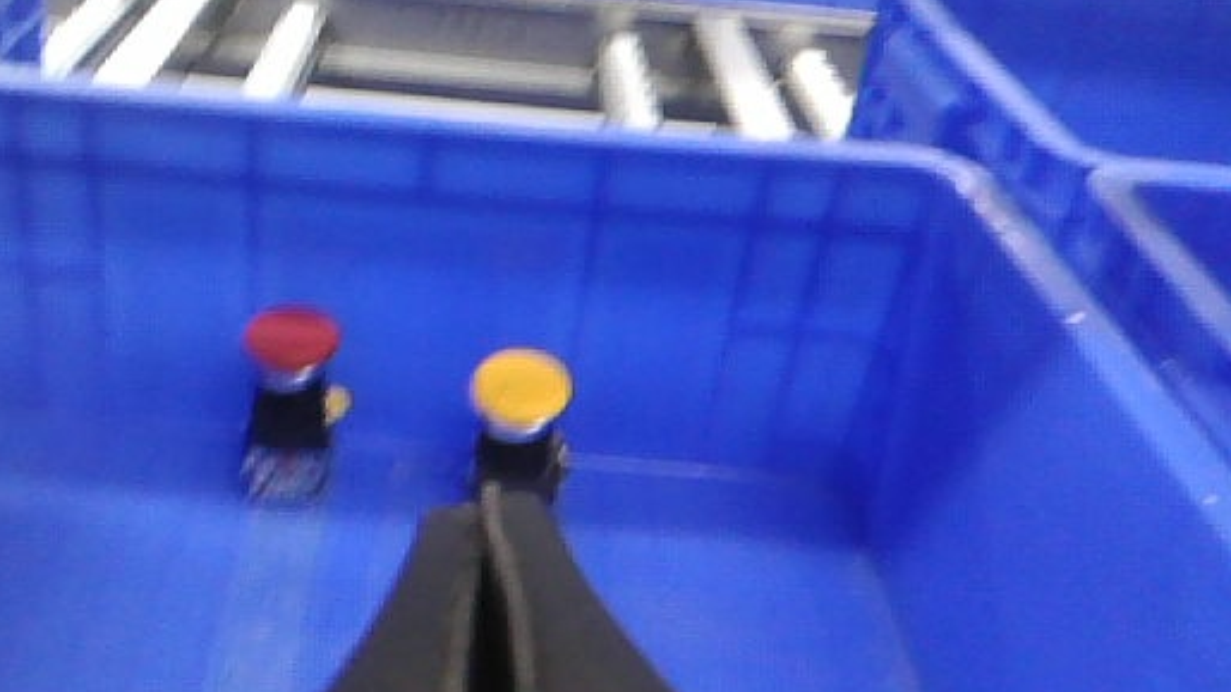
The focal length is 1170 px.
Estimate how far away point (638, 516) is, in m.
0.494
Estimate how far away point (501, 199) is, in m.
0.457
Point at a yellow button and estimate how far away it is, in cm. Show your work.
Position in the image: (520, 389)
Opposite edges: (473, 387), (571, 387)
Size in pixels = 571 − 473 = 98 px
Actual size ≈ 3.7 cm
Depth = focal length × actual size ÷ size in pixels = 1170 × 3.7 ÷ 98 = 44.2 cm
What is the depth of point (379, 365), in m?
0.498
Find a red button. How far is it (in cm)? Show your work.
Position in the image: (286, 336)
Opposite edges: (245, 338), (338, 338)
Size in pixels = 338 − 245 = 93 px
Actual size ≈ 3.6 cm
Depth = focal length × actual size ÷ size in pixels = 1170 × 3.6 ÷ 93 = 45.3 cm
